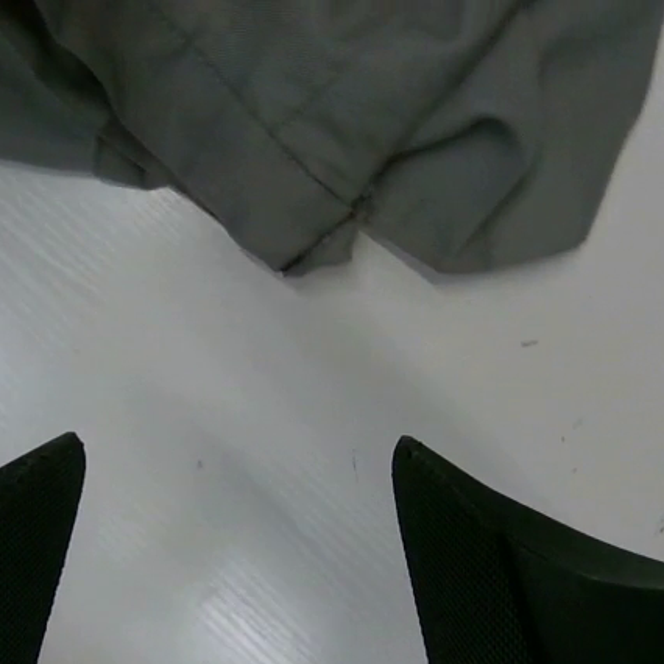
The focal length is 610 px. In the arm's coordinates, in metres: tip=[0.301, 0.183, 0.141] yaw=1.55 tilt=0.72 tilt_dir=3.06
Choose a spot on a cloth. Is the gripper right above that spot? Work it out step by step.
Cloth: pixel (452, 128)
Going straight down, the gripper lands at: (235, 369)
Gap right in the picture: about 0.073 m
Gap up in the picture: about 0.091 m
Picture right, in the arm's axes = (cos(yaw), sin(yaw)) = (cos(1.55), sin(1.55)) = (0.021, 1.000)
Picture up, in the arm's axes = (-sin(yaw), cos(yaw)) = (-1.000, 0.021)
Move = gap right * picture right + gap up * picture up = 0.073 * (0.021, 1.000) + 0.091 * (-1.000, 0.021) = (-0.089, 0.075) m
Goal = tip + move = (0.301, 0.183) + (-0.089, 0.075) = (0.212, 0.258) m
Length of the move = sqrt((-0.089)^2 + 0.075^2) = 0.116 m
Lined up (within 0.02 m)? 0.116 >= 0.02, so no
